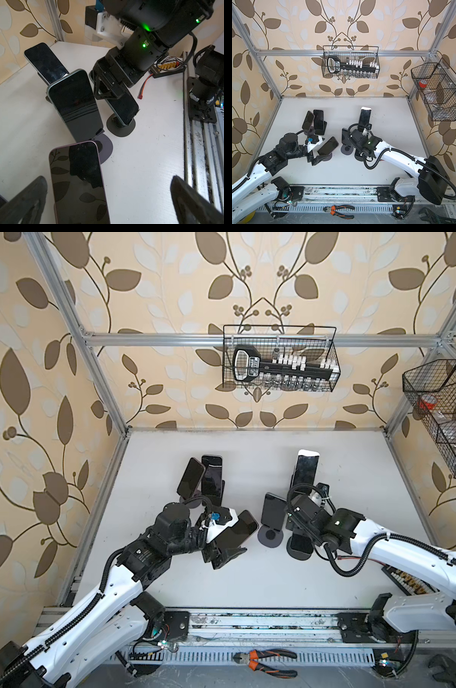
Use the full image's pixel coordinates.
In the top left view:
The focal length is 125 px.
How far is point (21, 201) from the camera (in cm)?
7.0
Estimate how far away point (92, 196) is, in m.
0.175
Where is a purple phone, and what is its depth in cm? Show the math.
Location: (77, 183)
Endpoints: (53, 188), (102, 181)
Apparent size = √((102 - 53)² + (188 - 181)²) = 49 px
True size ≈ 6.8 cm
Depth = focal length × true size / apparent size = 125 × 6.8 / 49 = 17.3 cm
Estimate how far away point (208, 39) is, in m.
0.559
